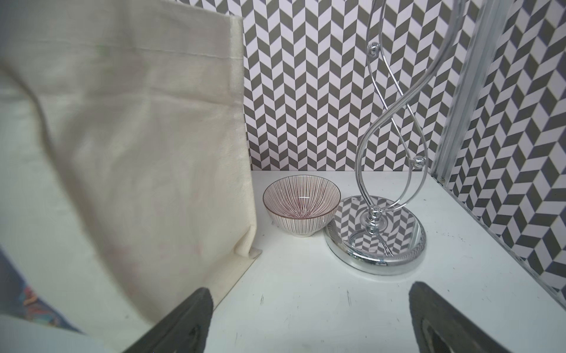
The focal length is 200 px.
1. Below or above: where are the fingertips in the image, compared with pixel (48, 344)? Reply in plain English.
The fingertips appear above pixel (48, 344) in the image.
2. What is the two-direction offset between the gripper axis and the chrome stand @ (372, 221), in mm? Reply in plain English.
The alignment correction needed for the chrome stand @ (372, 221) in the gripper frame is 132 millimeters to the right and 105 millimeters down.
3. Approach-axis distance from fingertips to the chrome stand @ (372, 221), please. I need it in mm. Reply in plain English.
Only counting the approach direction, the chrome stand @ (372, 221) is forward of the fingertip plane by 186 millimeters.
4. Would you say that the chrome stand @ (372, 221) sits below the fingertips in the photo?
No.
